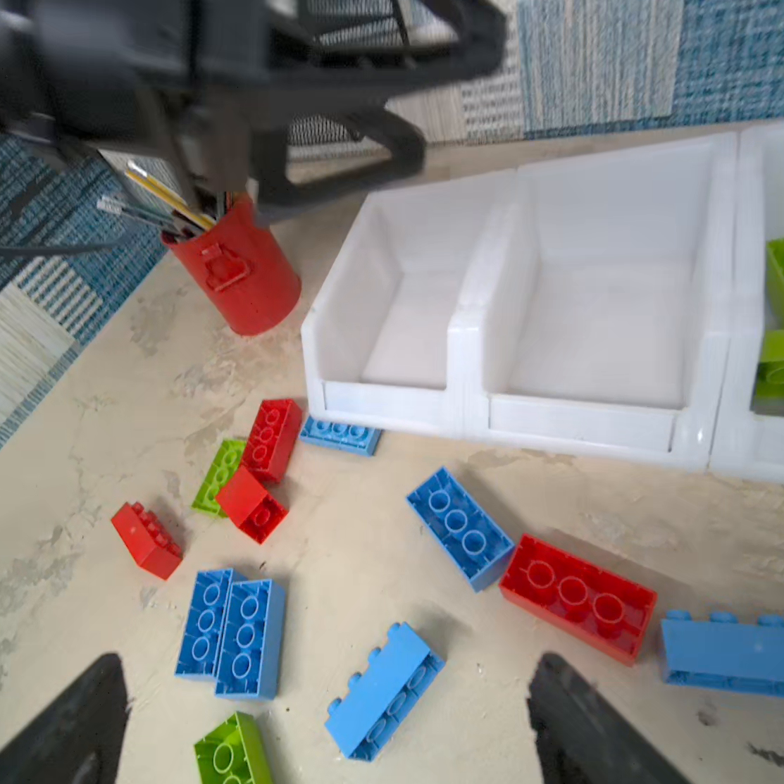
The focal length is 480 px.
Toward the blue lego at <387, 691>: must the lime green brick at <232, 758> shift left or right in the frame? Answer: right
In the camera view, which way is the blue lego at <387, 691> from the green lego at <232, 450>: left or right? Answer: right
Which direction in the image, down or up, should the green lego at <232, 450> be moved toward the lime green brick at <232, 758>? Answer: down
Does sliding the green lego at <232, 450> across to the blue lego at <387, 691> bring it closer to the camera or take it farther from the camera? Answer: closer
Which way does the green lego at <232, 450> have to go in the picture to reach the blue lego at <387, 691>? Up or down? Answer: down
